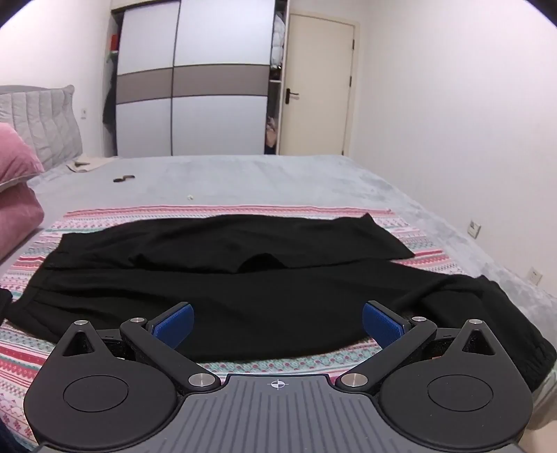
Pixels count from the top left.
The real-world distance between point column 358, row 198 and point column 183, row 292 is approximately 0.70 m.
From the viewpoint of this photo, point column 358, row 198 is 0.88 m away.
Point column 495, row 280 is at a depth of 0.44 m.
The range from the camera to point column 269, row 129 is 2.15 m.
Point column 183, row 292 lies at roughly 0.35 m from the camera.
